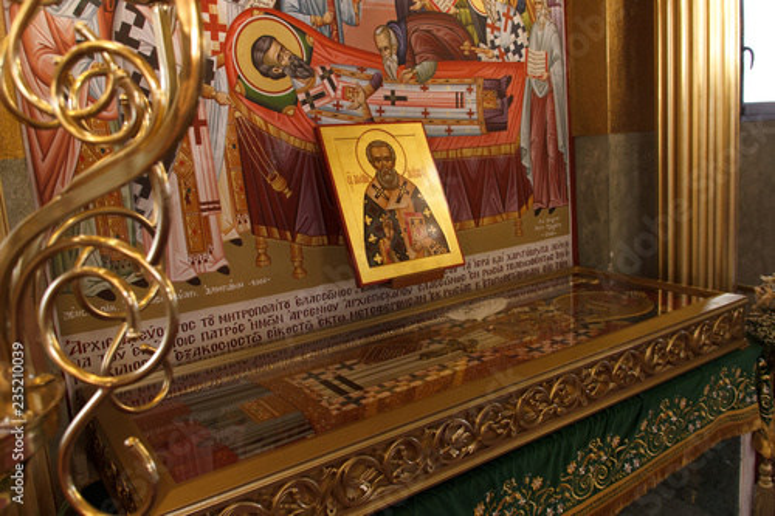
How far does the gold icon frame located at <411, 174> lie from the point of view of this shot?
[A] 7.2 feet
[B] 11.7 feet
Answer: [A] 7.2 feet
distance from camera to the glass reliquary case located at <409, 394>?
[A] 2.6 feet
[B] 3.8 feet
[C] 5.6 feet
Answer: [C] 5.6 feet
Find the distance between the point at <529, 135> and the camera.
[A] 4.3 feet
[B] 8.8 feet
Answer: [B] 8.8 feet
